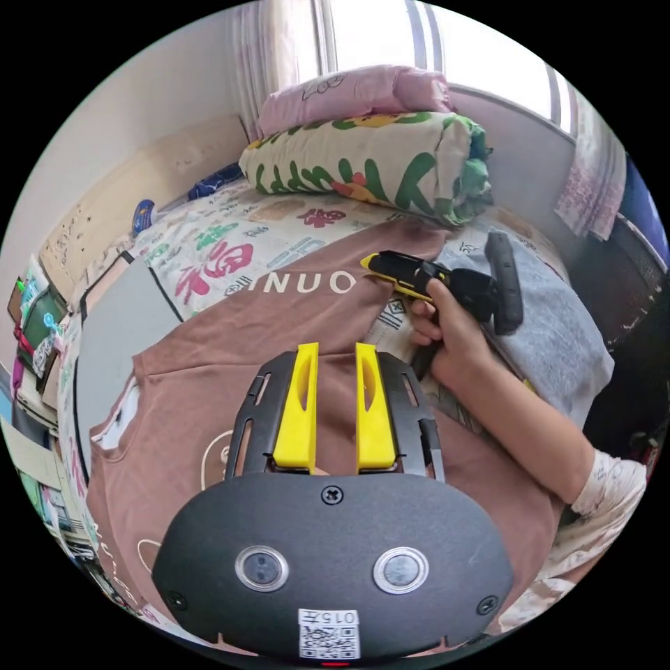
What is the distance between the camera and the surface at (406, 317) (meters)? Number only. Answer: 0.37
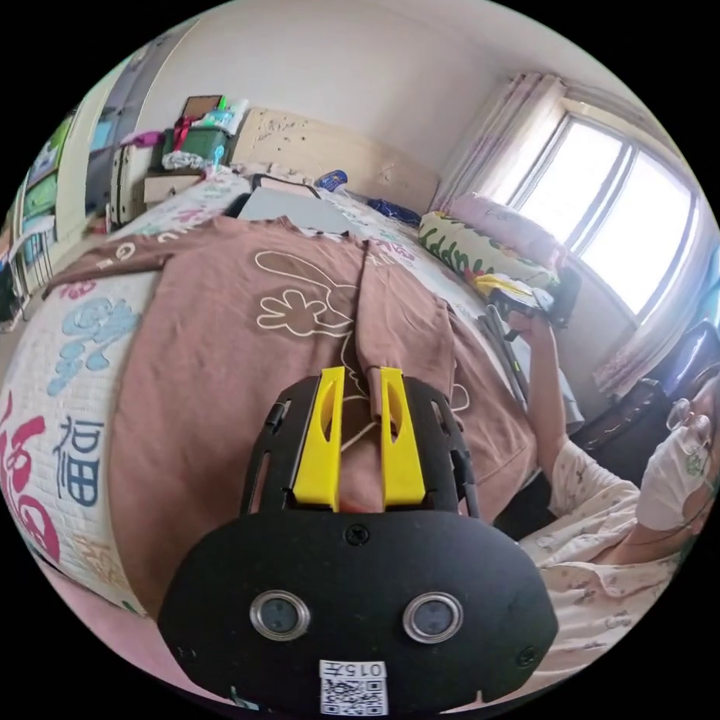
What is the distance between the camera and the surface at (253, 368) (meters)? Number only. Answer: 0.28
